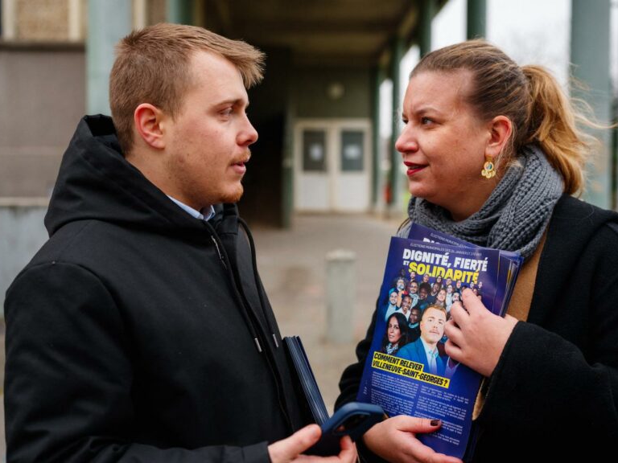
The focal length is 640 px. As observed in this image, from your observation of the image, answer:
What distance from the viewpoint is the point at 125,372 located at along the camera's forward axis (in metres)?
1.34

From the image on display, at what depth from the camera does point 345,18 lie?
56.0ft

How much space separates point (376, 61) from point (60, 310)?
74.4 ft

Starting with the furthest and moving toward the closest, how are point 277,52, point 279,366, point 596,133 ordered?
point 277,52, point 596,133, point 279,366

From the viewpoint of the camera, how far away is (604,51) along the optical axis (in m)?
4.25

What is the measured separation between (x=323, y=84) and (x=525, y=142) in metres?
22.3

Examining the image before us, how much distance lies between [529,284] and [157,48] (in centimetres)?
110

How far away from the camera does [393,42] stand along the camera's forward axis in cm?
1927

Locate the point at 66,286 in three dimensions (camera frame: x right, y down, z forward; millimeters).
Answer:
(-490, 112, 1316)

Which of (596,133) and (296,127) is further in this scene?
(296,127)

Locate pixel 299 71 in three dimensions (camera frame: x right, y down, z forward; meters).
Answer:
(-0.33, -5.80, 23.44)

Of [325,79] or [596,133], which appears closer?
[596,133]

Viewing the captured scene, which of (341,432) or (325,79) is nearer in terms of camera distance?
(341,432)

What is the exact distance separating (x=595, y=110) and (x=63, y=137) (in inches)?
270

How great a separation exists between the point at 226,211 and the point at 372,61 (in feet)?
72.5

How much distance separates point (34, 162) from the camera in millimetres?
8707

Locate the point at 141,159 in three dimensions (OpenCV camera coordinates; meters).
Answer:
(-0.43, -0.18, 1.66)

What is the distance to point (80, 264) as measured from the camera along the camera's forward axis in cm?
135

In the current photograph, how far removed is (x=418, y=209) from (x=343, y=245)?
465 inches

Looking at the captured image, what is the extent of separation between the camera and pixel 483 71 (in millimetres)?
1708

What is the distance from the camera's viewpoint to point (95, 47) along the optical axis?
16.2 feet

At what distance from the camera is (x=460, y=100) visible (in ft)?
5.62

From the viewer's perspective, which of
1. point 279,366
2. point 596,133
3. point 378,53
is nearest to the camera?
point 279,366
